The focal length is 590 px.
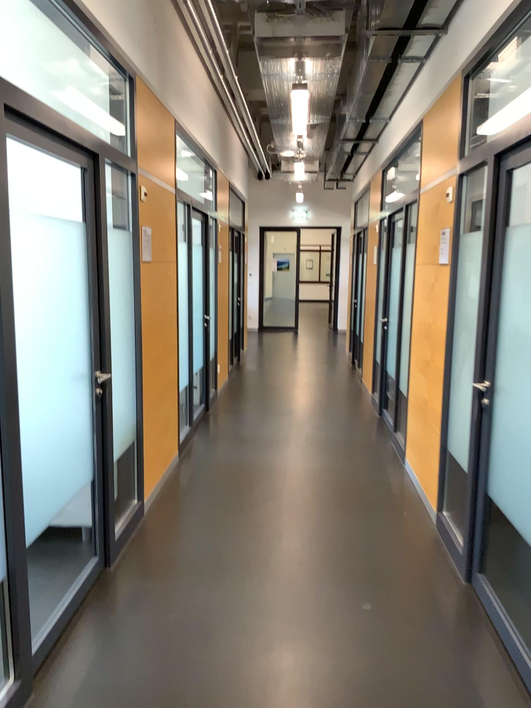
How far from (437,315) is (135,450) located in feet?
6.57

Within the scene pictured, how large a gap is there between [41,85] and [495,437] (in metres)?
3.23

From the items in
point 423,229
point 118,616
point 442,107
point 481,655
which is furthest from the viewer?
point 423,229

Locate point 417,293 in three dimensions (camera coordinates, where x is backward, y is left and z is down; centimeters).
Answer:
(-401, -104, -36)

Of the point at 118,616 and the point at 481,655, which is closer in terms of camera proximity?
the point at 481,655

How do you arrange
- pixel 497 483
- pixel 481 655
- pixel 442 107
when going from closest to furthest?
pixel 481 655, pixel 497 483, pixel 442 107

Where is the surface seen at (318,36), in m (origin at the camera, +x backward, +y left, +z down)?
(-4.06, -0.37, -2.14)

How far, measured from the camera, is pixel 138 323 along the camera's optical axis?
3.67m

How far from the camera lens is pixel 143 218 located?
361 centimetres

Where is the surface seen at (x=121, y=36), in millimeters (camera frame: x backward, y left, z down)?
(-3139, 762, -1657)

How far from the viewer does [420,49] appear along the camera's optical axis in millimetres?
3865

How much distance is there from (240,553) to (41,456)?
123cm

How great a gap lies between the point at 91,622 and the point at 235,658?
0.68 metres

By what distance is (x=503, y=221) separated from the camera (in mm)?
2609

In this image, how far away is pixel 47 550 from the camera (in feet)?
10.5

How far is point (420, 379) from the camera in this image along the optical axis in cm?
399

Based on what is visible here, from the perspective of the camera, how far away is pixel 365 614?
8.70 ft

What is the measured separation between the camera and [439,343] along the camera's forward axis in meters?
3.47

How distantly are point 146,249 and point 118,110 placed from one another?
0.92 metres

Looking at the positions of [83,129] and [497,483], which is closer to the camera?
[83,129]

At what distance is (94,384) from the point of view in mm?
2854

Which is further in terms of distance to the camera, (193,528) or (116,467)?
(193,528)

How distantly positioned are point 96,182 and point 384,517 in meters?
2.57
